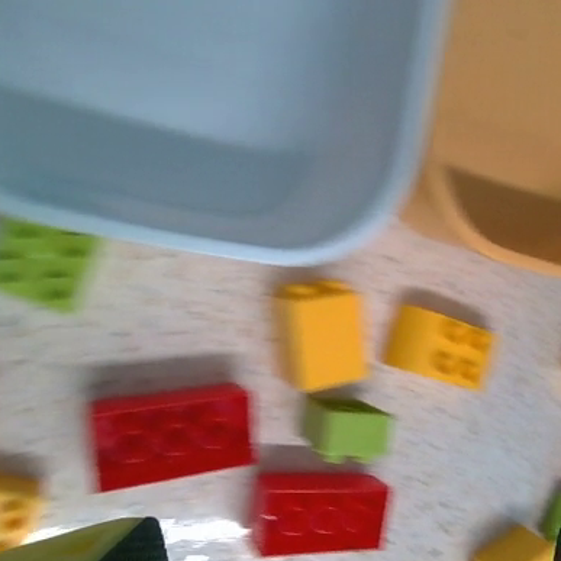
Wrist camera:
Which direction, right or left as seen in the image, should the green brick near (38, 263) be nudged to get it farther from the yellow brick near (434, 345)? left
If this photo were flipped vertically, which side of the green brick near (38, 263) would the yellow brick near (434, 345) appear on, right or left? right
